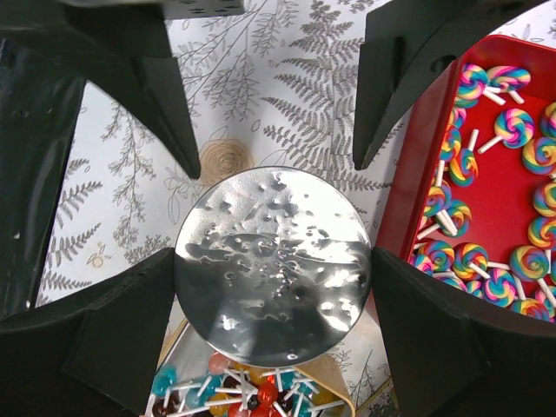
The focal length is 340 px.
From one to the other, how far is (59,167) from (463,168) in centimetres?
28.5

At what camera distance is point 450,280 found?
0.222 metres

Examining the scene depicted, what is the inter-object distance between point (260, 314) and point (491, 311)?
0.273 feet

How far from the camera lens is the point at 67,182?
24.6 cm

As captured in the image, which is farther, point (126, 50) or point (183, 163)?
point (183, 163)

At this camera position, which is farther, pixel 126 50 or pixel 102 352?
pixel 126 50

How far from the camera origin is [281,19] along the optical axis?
9.61 inches

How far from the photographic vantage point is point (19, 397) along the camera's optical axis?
60 millimetres

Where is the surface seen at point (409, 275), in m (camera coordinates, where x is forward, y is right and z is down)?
(0.107, 0.041, 0.020)

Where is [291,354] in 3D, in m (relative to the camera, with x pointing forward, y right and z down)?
(0.137, 0.005, 0.057)

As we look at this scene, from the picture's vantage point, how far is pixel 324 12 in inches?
9.59

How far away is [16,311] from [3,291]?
1.8 centimetres

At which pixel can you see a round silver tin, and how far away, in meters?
(274, 261), 0.140 meters

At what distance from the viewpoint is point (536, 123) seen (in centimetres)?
23.7

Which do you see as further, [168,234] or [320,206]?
[168,234]

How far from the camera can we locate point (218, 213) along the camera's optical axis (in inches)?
5.61

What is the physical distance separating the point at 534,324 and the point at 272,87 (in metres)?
0.215

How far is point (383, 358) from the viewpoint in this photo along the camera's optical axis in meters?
0.244
